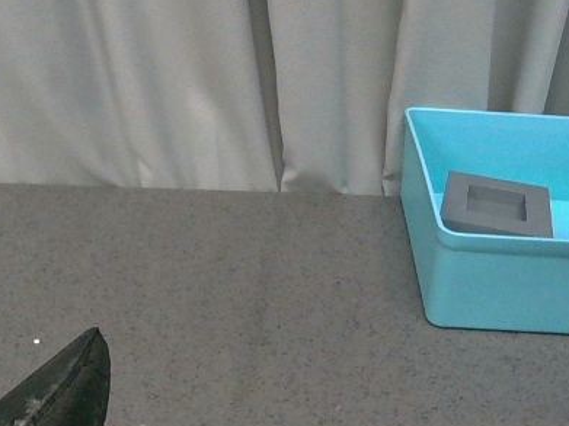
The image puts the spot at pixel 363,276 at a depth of 0.543 m.
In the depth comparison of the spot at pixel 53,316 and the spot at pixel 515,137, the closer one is the spot at pixel 53,316.
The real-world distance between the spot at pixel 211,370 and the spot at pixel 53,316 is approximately 0.151 m.
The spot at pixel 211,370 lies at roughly 0.440 m from the camera.
